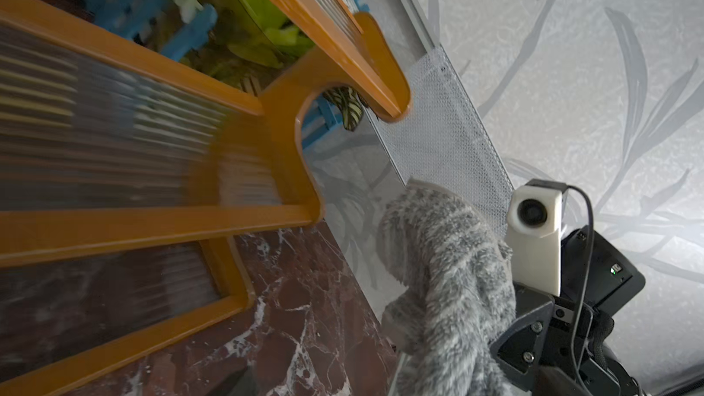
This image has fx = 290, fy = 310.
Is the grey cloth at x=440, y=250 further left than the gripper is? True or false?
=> false
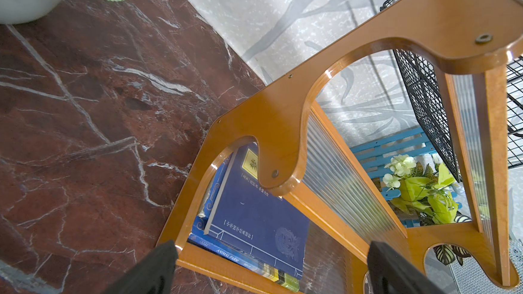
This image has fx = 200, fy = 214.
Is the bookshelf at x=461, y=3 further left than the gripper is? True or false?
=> false
